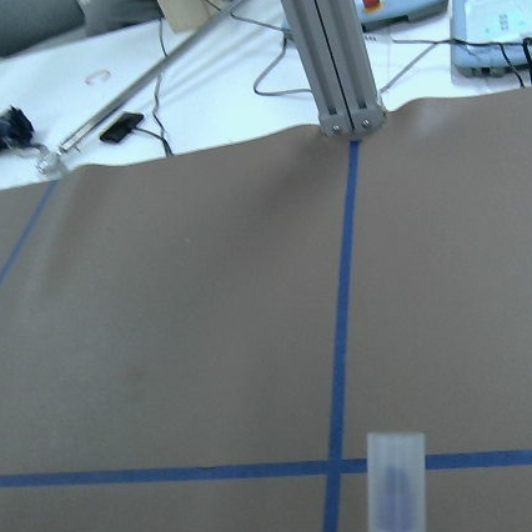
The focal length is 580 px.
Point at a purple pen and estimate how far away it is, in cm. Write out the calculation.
Pixel: (396, 455)
Edge pixels: (369, 514), (425, 513)
Apparent size = √((425 − 369)² + (514 − 513)²) = 56 px
Actual size ≈ 2.2 cm
Distance from the camera = focal length × actual size / apparent size = 580 × 2.2 / 56 = 22.8 cm
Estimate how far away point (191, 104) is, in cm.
86.6
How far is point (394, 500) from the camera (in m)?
0.22
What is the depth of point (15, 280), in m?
0.56
